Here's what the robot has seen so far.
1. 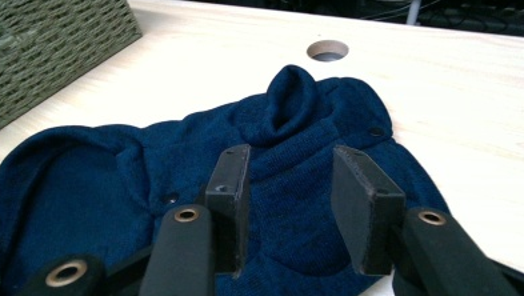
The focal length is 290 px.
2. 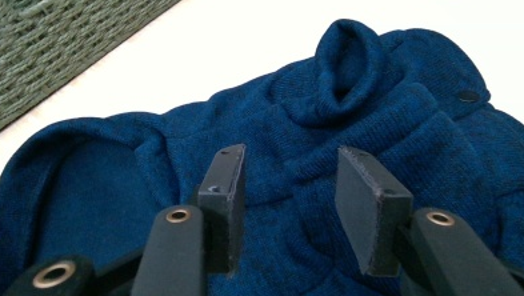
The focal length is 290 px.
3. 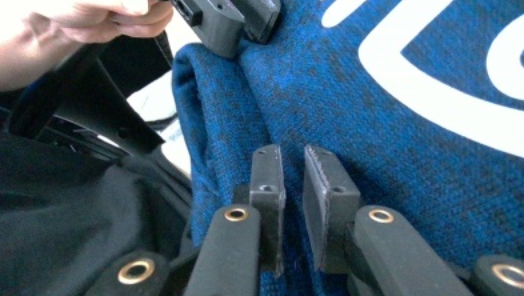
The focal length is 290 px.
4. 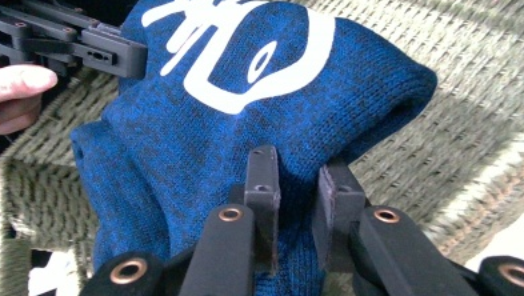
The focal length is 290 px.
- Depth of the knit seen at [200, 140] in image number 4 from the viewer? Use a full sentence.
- The camera sees the knit seen at [200, 140] in image number 4 at a depth of 120 mm.
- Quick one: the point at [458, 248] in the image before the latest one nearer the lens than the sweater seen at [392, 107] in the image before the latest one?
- yep
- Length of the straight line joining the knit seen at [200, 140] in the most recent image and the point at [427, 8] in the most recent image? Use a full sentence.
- As the crow flies, the knit seen at [200, 140] in the most recent image to the point at [427, 8] in the most recent image is 235 mm.
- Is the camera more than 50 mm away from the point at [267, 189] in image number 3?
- yep
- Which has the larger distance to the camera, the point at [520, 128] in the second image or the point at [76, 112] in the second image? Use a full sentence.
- For the point at [520, 128] in the second image versus the point at [76, 112] in the second image, the deeper object is the point at [76, 112] in the second image.
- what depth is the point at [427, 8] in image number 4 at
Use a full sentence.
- Looking through the camera, the point at [427, 8] in image number 4 is about 242 mm away.
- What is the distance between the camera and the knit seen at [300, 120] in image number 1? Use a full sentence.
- From where the picture was taken, the knit seen at [300, 120] in image number 1 is about 243 mm away.
